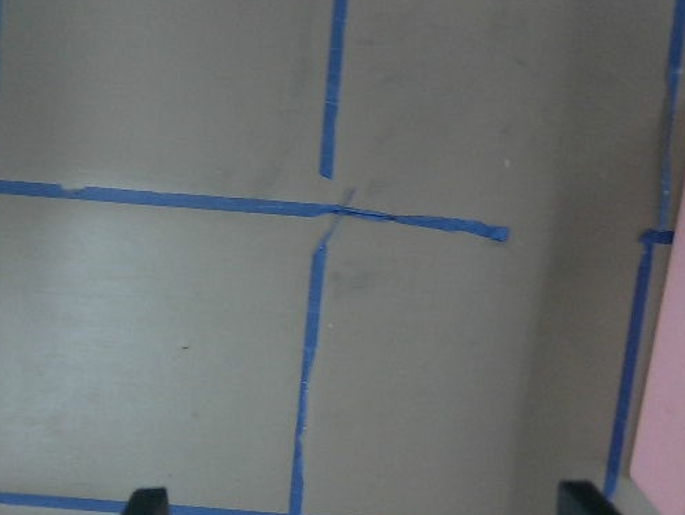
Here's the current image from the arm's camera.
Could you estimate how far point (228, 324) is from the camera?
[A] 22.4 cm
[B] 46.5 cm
[B]
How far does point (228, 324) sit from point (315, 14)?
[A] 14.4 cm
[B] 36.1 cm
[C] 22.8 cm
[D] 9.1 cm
[C]
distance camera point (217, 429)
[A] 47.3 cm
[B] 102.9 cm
[A]
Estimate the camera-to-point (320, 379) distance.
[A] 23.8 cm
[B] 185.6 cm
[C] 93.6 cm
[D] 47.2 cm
[D]
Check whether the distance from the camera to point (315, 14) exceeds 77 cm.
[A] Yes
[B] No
[B]
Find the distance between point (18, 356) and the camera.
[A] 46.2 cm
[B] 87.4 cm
[A]
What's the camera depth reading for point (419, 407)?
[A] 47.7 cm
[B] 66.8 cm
[A]
